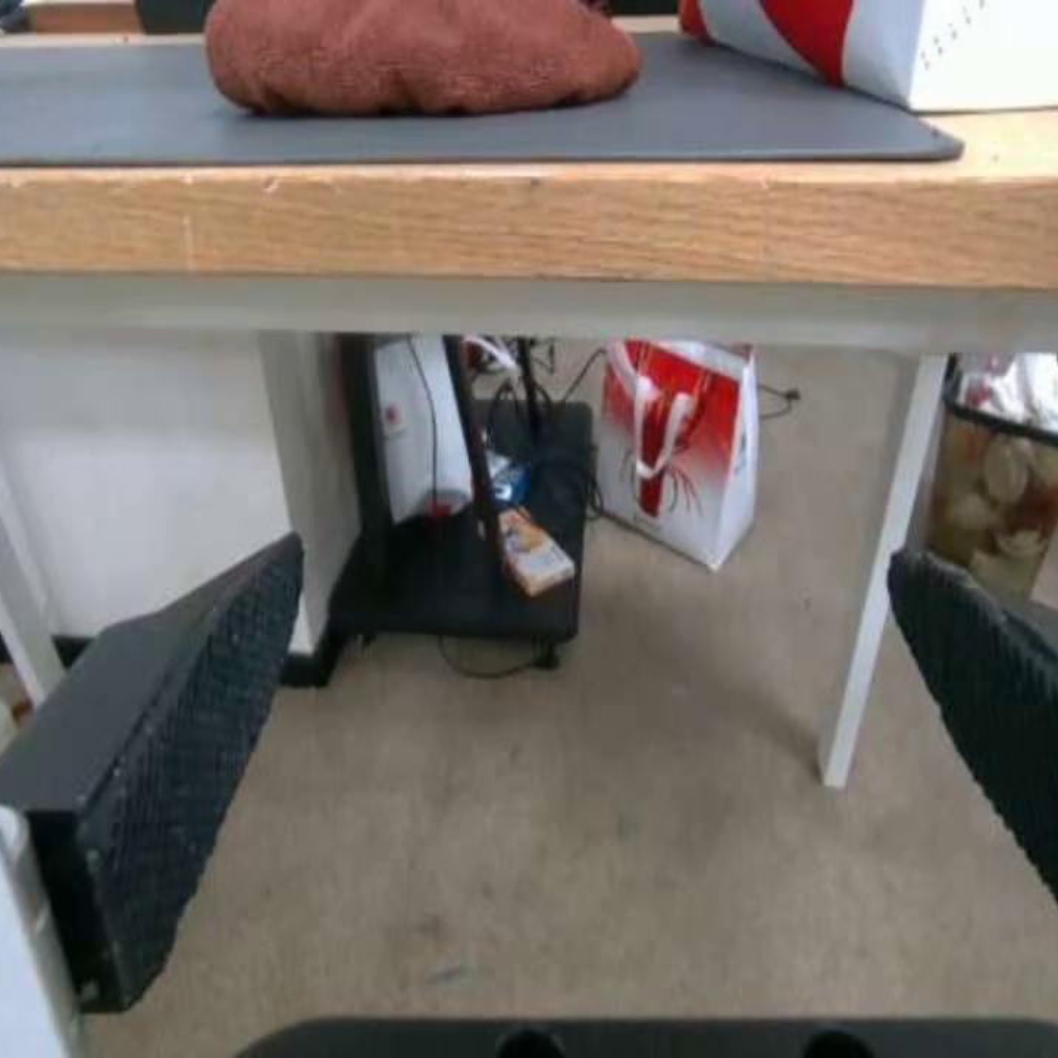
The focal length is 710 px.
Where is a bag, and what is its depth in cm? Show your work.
Position in the image: (679, 428)
Edge pixels: (598, 448), (755, 457)
Apparent size = √((755 - 598)² + (457 - 448)²) = 157 px
Physical size ≈ 29.9 cm
Depth = focal length · physical size / apparent size = 710 · 29.9 / 157 = 135.2 cm
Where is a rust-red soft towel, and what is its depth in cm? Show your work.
Position in the image: (282, 56)
Edge pixels: (207, 57), (638, 57)
Apparent size = 638 - 207 = 431 px
Physical size ≈ 15.5 cm
Depth = focal length · physical size / apparent size = 710 · 15.5 / 431 = 25.5 cm
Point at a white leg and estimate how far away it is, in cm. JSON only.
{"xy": [920, 394], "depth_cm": 78.7}
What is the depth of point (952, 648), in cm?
10.6
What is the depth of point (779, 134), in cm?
21.0
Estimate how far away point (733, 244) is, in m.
0.19
